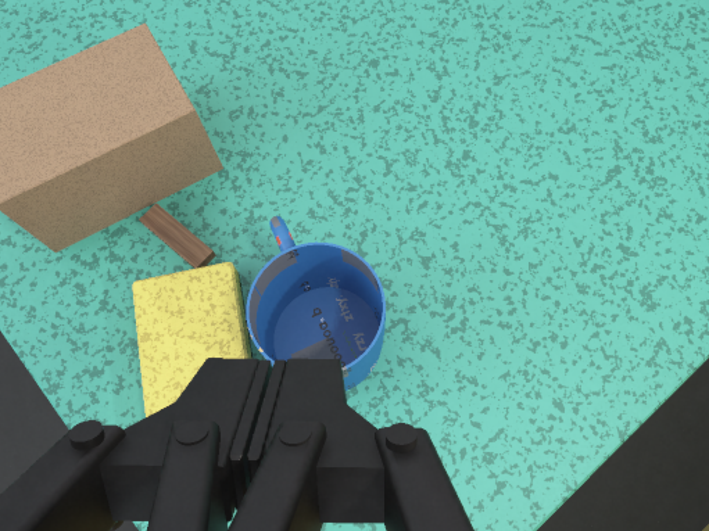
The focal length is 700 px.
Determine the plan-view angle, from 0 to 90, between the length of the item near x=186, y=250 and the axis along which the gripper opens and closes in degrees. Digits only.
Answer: 39
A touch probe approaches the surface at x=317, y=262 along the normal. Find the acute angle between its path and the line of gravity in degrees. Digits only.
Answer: 89
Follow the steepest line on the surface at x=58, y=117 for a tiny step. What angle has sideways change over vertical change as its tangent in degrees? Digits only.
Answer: 90
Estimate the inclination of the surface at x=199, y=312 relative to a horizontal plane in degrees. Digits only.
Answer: 0
